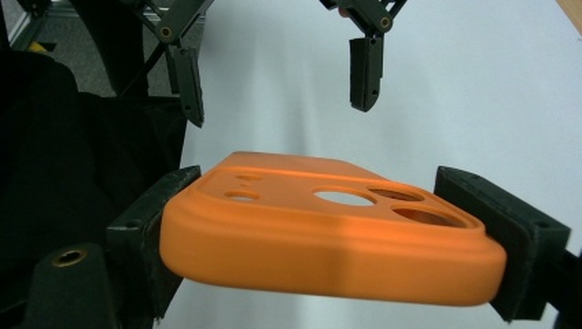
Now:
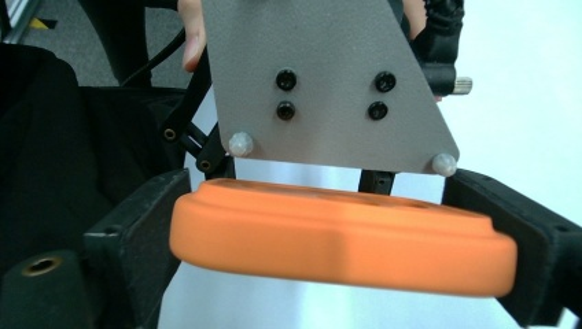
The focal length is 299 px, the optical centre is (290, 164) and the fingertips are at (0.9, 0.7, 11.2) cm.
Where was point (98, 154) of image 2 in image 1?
[96, 151]
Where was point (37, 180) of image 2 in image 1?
[36, 173]
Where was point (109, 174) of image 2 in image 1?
[106, 170]
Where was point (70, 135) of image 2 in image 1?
[69, 132]
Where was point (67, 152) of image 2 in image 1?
[66, 148]
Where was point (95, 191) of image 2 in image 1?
[93, 184]
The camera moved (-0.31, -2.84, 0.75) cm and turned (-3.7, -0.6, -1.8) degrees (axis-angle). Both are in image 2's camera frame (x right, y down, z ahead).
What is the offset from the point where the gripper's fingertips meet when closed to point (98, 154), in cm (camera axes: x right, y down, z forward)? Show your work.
Same point in image 1: (96, 151)
Lens distortion: small
With the camera's turn undone = (96, 151) rotated by (3.7, 0.6, 1.8) degrees = (100, 126)
Shift in y = 126 − 154 = -28 px
Pixels from centre = 126 − 164 = -38 px
Depth = (focal length × move down − pixels from centre × move ahead) / shift = (299 × (-2.84) − (-38) × 0.75) / (-28) = (-849.16 − (-28.5)) / (-28) = -820.66 / (-28) = 29.3 cm
Right of the camera ≈ -19.0 cm
Down from the camera ≈ -1.0 cm
From the fingertips = (right, down, depth) − fingertips = (-19.0, -1.0, 29.3) − (0.9, 0.7, 11.2) = (-19.9, -1.7, 18.1) cm
Between the fingers? no
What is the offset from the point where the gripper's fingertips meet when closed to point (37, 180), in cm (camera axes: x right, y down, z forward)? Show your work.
Same point in image 1: (36, 173)
Lens distortion: small
With the camera's turn undone = (36, 173) rotated by (3.7, 0.6, 1.8) degrees = (41, 146)
Shift in y = 146 − 180 = -34 px
Pixels from centre = 146 − 164 = -18 px
Depth = (focal length × move down − pixels from centre × move ahead) / shift = (299 × (-2.84) − (-18) × 0.75) / (-34) = (-849.16 − (-13.5)) / (-34) = -835.66 / (-34) = 24.6 cm
Right of the camera ≈ -21.0 cm
Down from the camera ≈ 1.4 cm
From the fingertips = (right, down, depth) − fingertips = (-21.0, 1.4, 24.6) − (0.9, 0.7, 11.2) = (-21.9, 0.7, 13.4) cm
Between the fingers? no
